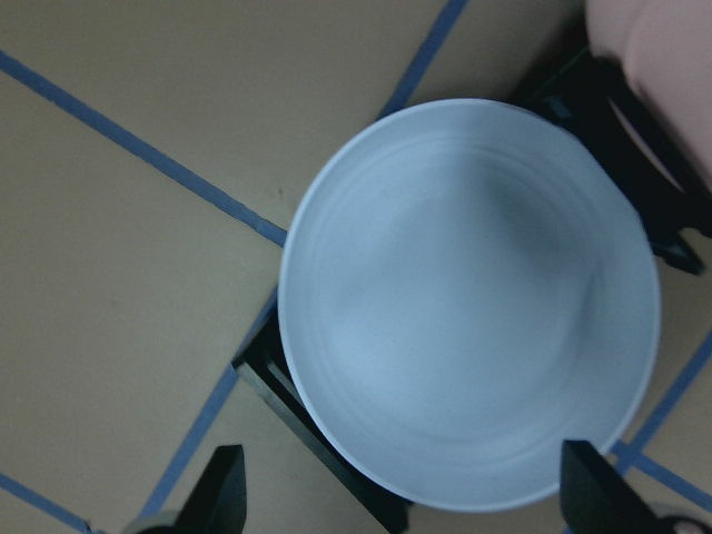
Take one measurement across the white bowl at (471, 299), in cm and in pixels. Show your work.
Actual span ~ 19.3 cm
Edge pixels: (317, 424), (615, 186)
Span in the image = sqrt((615 - 317)**2 + (424 - 186)**2) = 381 px
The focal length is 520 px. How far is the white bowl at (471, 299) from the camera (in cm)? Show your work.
Distance from the camera = focal length * actual span / span in the image = 520 * 19.3 / 381 = 26.3 cm
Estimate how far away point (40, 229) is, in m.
0.307
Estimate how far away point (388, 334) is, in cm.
28.8
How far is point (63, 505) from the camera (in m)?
0.338
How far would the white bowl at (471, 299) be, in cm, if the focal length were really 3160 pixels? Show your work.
Distance from the camera = focal length * actual span / span in the image = 3160 * 19.3 / 381 = 160.1 cm
